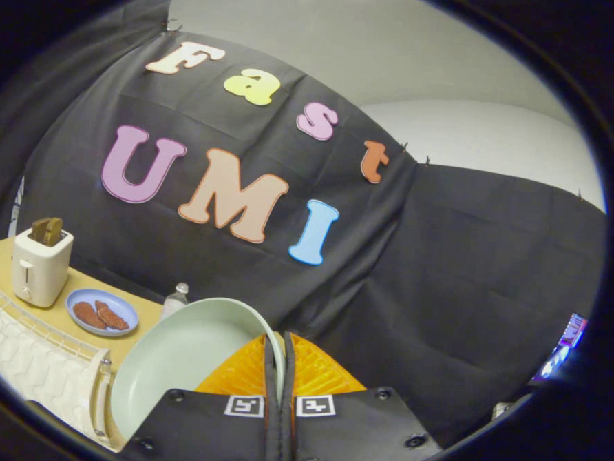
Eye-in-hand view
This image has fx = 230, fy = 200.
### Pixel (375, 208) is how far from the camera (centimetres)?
Pixel (375, 208) sits about 121.3 cm away.

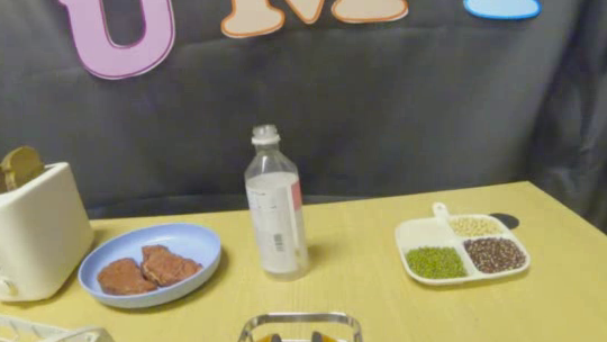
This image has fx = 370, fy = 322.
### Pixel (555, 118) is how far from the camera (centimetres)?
Pixel (555, 118) sits about 66.4 cm away.

